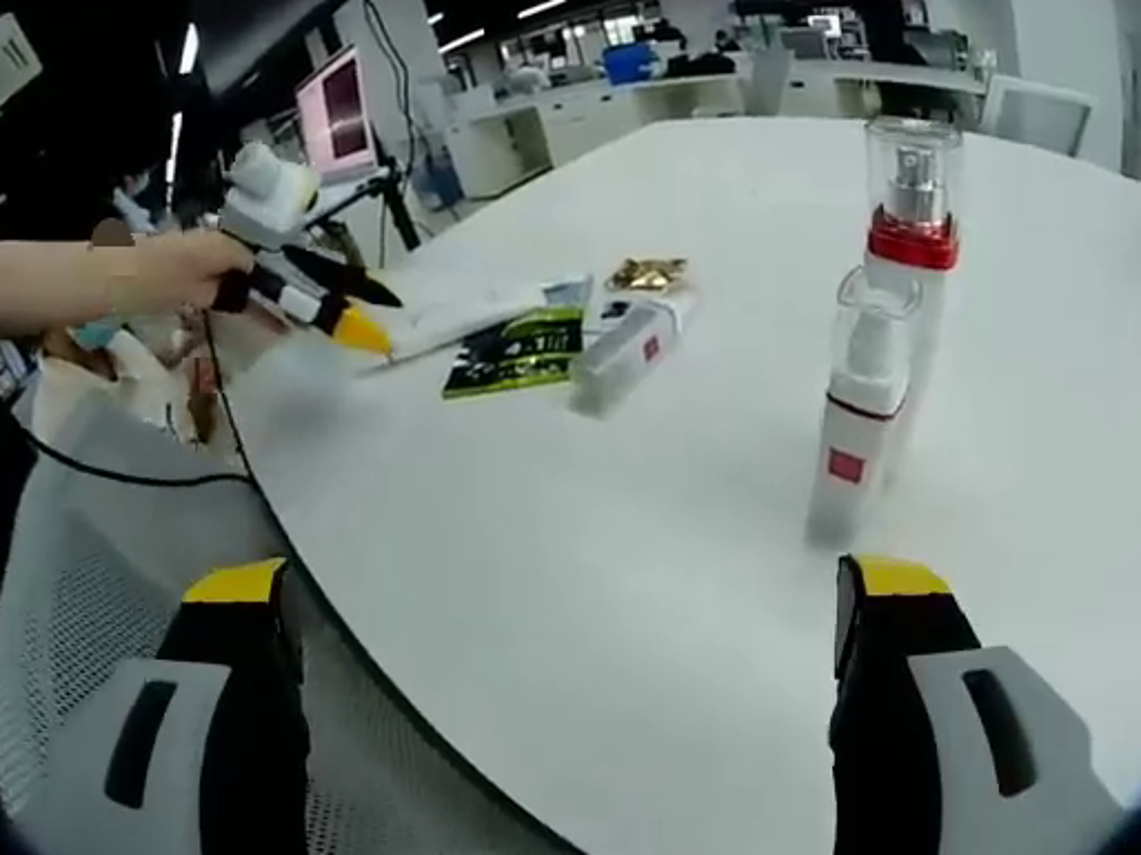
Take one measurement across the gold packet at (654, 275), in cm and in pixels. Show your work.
Actual span ≈ 6.6 cm
Edges: (613, 275), (682, 275)
Span in the image = 682 - 613 = 69 px
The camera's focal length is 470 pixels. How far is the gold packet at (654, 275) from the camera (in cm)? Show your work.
Depth = focal length × actual span / span in the image = 470 × 6.6 / 69 = 45.0 cm
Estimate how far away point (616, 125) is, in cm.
256.6
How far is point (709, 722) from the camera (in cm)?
13.6
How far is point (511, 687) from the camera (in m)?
0.169
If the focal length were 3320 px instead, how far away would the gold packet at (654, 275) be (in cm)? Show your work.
Depth = focal length × actual span / span in the image = 3320 × 6.6 / 69 = 317.6 cm
